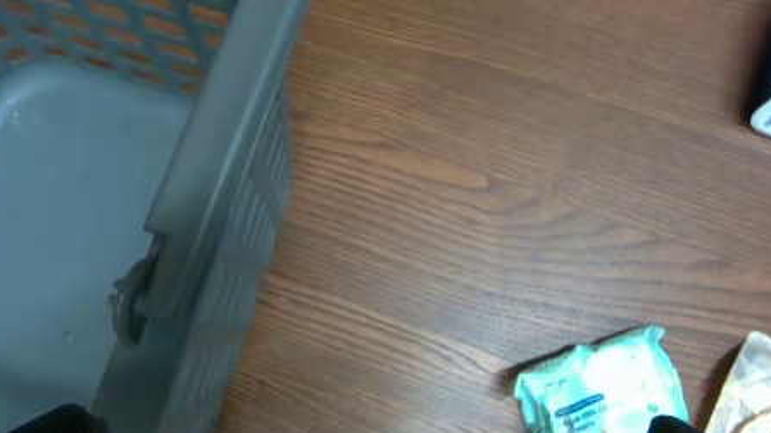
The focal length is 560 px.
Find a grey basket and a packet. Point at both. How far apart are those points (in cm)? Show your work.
Grey basket: at (26, 52), depth ≈ 38.4 cm
Packet: at (594, 394), depth ≈ 36.6 cm
Offset across the image ≈ 44.8 cm
Depth offset = 38.4 − 36.6 = 1.8 cm
Straight-line distance = √(offset across the image² + depth offset²) = √(44.8² + 1.8²) = 44.8 cm
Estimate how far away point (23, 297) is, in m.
0.379
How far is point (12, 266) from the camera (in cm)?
38.2
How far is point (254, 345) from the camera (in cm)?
39.7
